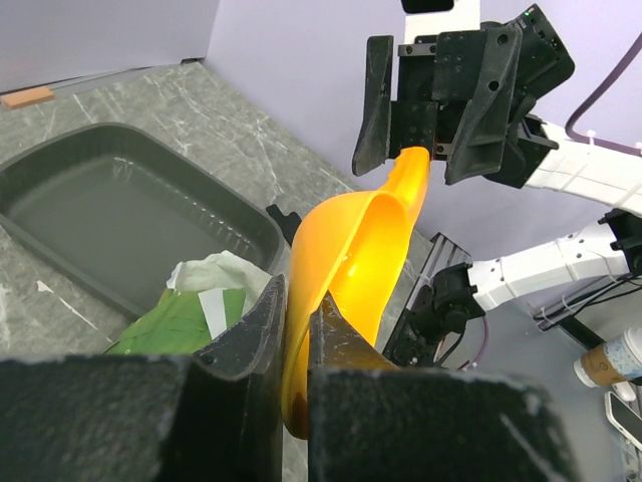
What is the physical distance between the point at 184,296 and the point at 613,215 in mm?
531

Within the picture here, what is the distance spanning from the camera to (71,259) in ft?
1.680

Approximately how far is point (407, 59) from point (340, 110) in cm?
56.4

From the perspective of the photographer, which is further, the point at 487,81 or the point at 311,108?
the point at 311,108

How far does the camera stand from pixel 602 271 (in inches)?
19.99

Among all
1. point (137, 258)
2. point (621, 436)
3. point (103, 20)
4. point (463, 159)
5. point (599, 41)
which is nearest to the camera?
point (463, 159)

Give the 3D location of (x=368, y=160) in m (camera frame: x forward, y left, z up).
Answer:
(0.302, -0.038, 0.064)

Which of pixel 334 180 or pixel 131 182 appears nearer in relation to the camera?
pixel 131 182

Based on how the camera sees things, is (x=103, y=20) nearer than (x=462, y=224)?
Yes

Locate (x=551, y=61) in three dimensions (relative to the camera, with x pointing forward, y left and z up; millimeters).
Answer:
(337, -201, 158)

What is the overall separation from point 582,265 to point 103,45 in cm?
88.0

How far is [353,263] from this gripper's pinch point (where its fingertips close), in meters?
0.051

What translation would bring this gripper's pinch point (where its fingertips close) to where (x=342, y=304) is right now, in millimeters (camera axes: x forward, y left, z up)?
(31, -16, -10)

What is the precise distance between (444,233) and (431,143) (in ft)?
2.075

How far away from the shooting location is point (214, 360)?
77 millimetres

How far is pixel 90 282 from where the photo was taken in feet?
1.510

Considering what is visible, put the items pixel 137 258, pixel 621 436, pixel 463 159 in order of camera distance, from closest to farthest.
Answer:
1. pixel 463 159
2. pixel 137 258
3. pixel 621 436

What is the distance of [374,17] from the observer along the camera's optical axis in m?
0.742

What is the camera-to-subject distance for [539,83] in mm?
357

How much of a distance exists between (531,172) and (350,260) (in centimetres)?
31.2

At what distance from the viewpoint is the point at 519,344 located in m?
0.806

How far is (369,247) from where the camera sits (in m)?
0.197

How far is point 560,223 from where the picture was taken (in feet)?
2.575

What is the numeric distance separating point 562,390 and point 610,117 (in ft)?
2.725

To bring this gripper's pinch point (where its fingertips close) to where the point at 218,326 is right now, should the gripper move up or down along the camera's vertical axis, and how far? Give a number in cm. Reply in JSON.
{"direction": "down", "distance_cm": 3.3}

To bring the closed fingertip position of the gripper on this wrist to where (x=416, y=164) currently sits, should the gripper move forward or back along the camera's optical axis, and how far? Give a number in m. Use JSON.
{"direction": "forward", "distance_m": 0.102}

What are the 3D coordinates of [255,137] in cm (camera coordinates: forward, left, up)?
(84.8, 13.9, 23.0)
